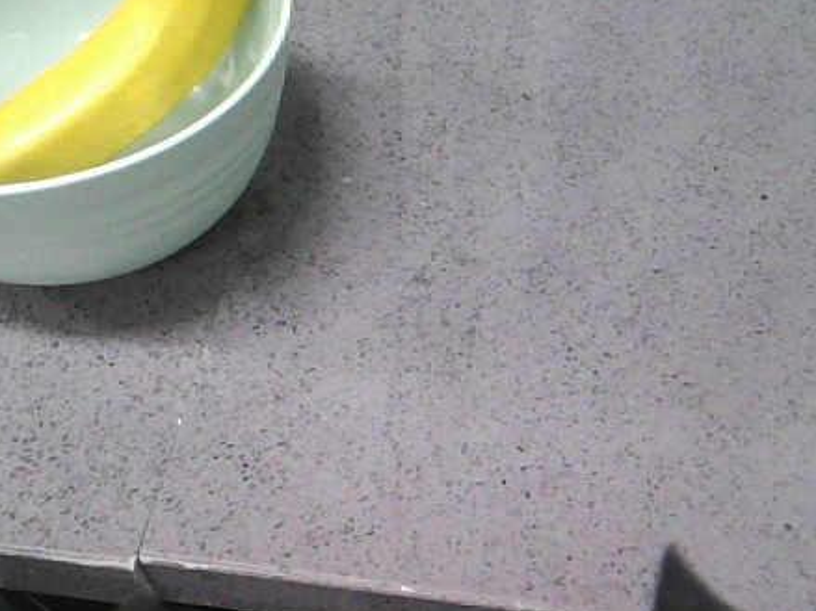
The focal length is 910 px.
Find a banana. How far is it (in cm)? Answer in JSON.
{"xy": [106, 84], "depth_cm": 35.7}
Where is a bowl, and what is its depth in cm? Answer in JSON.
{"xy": [88, 212], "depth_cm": 30.1}
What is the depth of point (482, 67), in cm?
47.1
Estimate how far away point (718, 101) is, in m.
0.458
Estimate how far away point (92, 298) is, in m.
0.383
